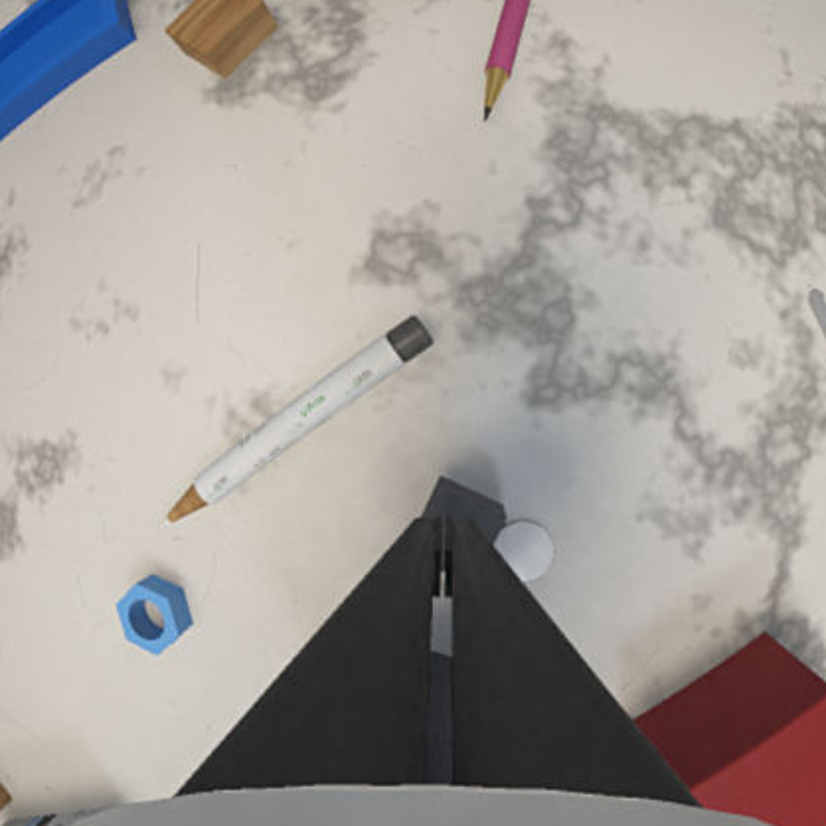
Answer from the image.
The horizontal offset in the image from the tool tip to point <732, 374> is 10.3 cm to the right.
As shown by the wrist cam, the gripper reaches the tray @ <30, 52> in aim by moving up.
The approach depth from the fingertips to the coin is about 3.8 cm.
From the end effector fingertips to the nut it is 13.7 cm.
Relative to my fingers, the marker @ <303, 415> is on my left.
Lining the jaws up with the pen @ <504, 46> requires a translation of 2.2 cm to the right and 15.6 cm up.
